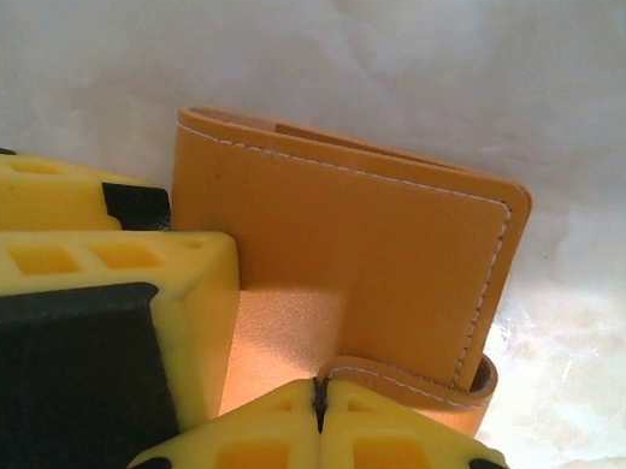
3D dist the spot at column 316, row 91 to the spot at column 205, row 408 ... 7 centimetres
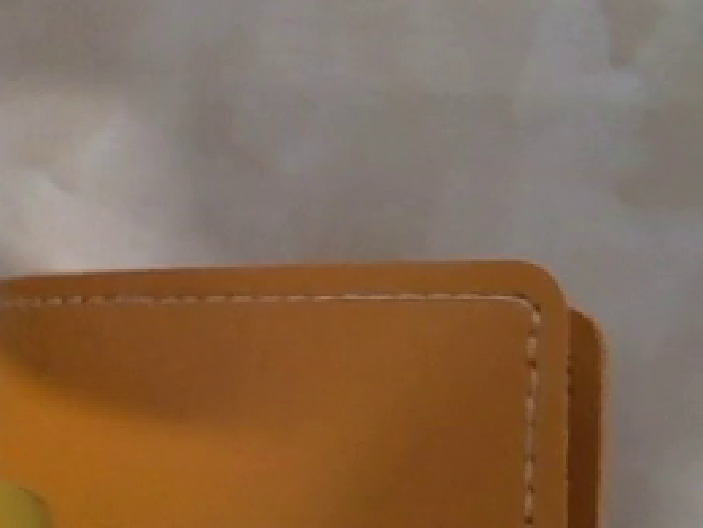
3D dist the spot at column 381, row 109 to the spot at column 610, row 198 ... 3 centimetres
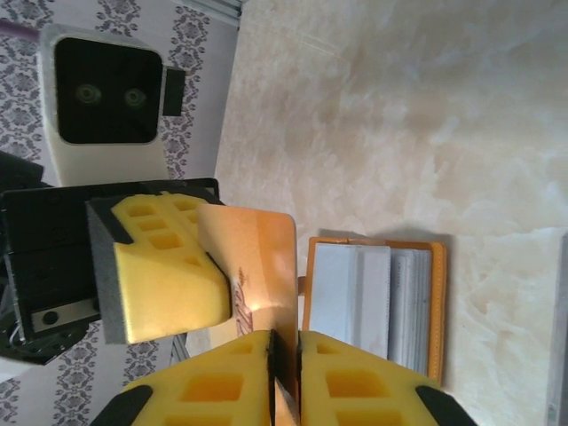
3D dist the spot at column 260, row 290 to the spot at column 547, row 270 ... 18 centimetres
